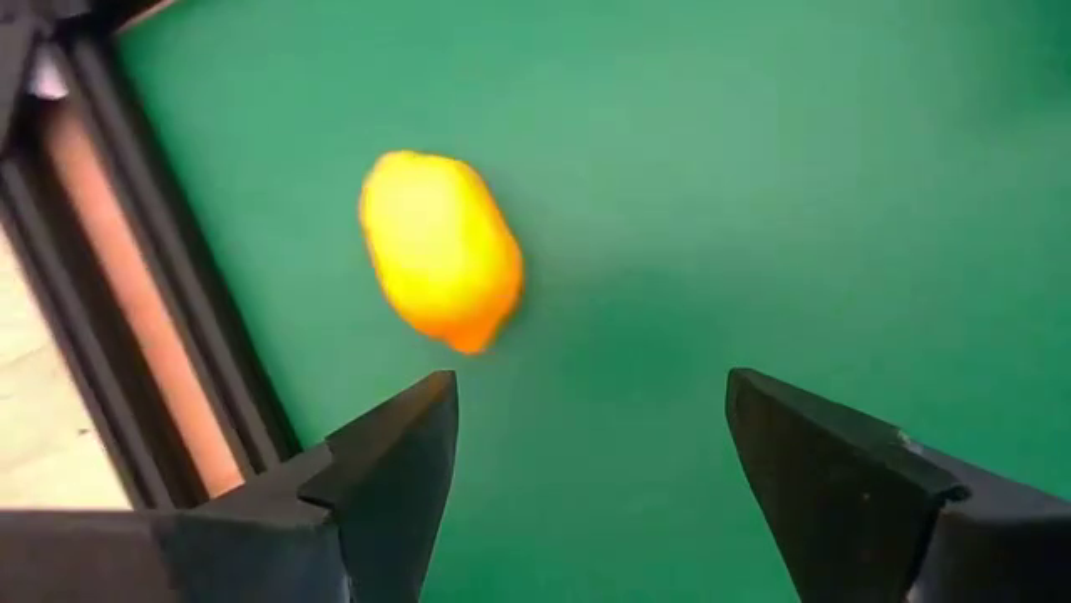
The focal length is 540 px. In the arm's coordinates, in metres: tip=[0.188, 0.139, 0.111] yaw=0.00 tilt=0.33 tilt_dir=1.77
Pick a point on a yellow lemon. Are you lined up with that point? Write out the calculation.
Yellow lemon: pixel (439, 248)
Going straight down, the gripper lands at: (584, 345)
Gap right in the image ≈ -0.050 m
Gap up in the image ≈ 0.038 m
Image right, in the arm's axes = (cos(yaw), sin(yaw)) = (cos(0.00), sin(0.00)) = (1.000, 0.000)
Image up, in the arm's axes = (-sin(yaw), cos(yaw)) = (0.000, 1.000)
Move = gap right * image right + gap up * image up = -0.050 * (1.000, 0.000) + 0.038 * (0.000, 1.000) = (-0.050, 0.038) m
Goal = tip + move = (0.188, 0.139) + (-0.050, 0.038) = (0.138, 0.177) m
Distance to move = sqrt((-0.050)^2 + 0.038^2) = 0.063 m
Lined up (within 0.02 m)? 0.063 >= 0.02, so no
